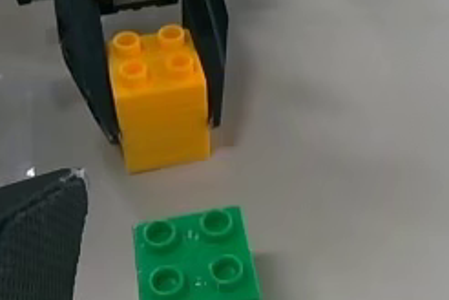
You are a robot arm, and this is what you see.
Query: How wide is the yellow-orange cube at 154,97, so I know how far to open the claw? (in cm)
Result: 3.1 cm
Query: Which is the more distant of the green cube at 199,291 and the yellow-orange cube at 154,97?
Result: the yellow-orange cube
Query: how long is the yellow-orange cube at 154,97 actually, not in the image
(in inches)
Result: 1.8 in
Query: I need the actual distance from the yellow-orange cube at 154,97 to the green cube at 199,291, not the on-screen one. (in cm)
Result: 7.6 cm
